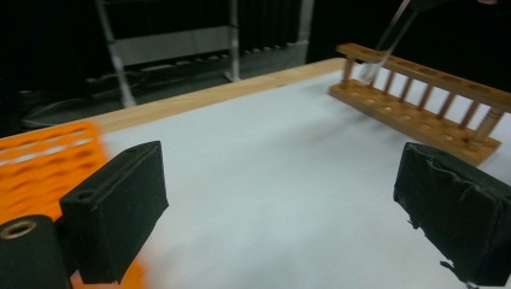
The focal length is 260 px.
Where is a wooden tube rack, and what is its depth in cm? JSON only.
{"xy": [446, 135], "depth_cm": 35.0}
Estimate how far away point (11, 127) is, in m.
1.298
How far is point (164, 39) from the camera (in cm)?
160.7
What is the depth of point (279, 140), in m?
0.356
